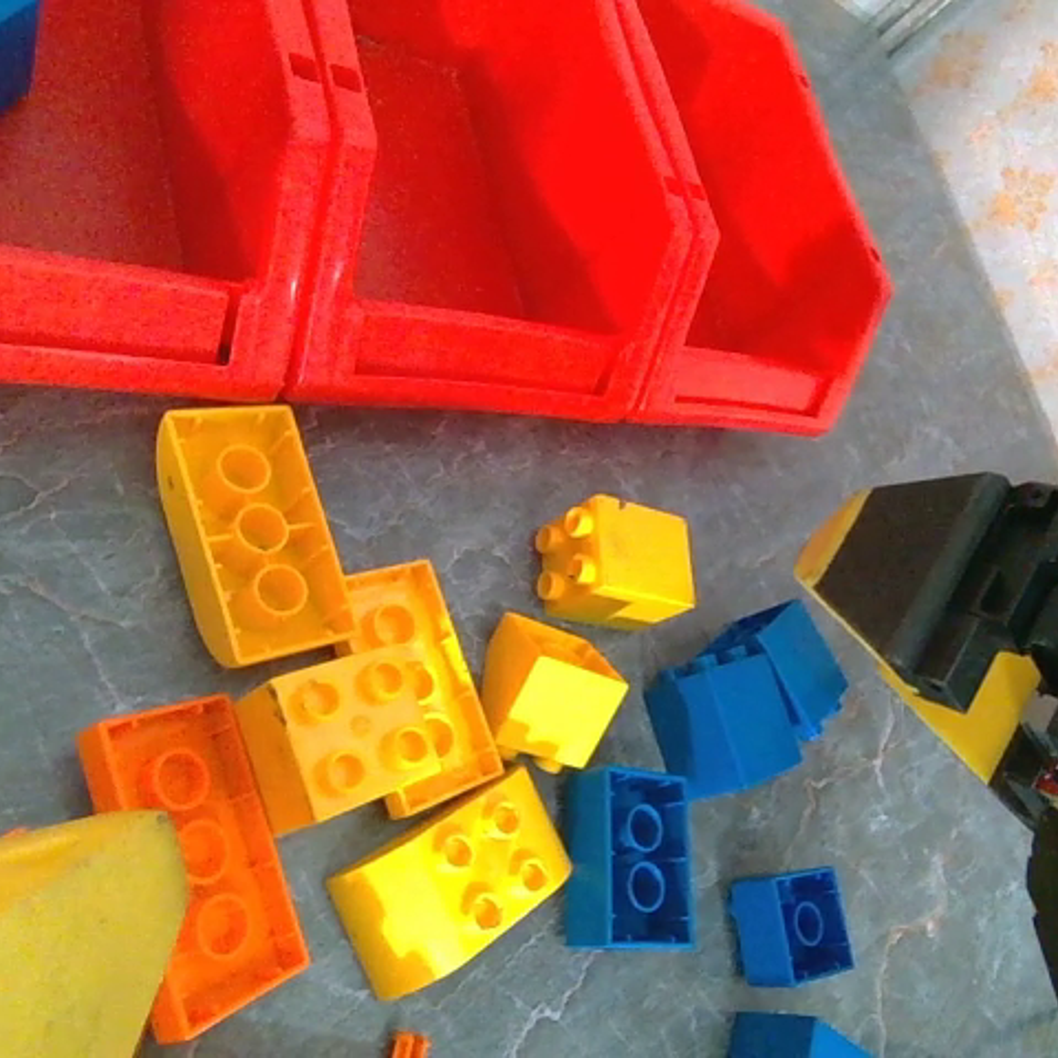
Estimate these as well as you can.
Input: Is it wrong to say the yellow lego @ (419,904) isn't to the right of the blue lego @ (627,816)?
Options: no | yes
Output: no
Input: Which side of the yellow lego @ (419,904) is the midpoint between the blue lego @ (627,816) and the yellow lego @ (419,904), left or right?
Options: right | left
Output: right
